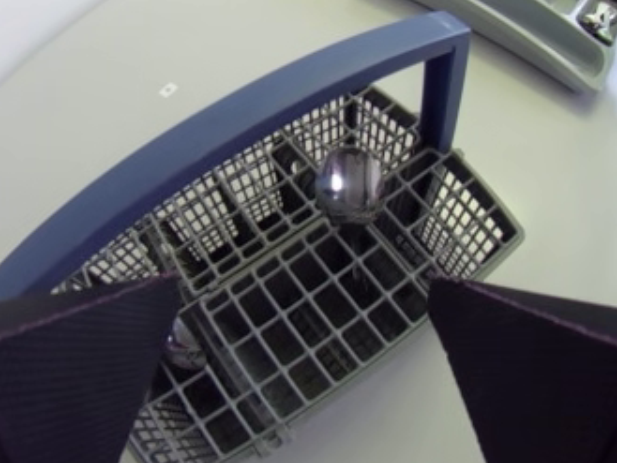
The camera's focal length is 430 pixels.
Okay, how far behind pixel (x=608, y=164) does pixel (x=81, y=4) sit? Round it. 17 centimetres
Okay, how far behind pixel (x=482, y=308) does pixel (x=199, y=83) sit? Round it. 34 centimetres
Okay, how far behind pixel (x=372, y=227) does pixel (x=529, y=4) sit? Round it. 20 centimetres
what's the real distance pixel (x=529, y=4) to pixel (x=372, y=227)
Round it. 41 centimetres
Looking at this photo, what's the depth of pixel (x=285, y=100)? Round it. 12 centimetres
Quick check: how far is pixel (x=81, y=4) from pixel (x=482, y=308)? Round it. 68 centimetres
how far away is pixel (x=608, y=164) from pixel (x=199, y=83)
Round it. 44 centimetres
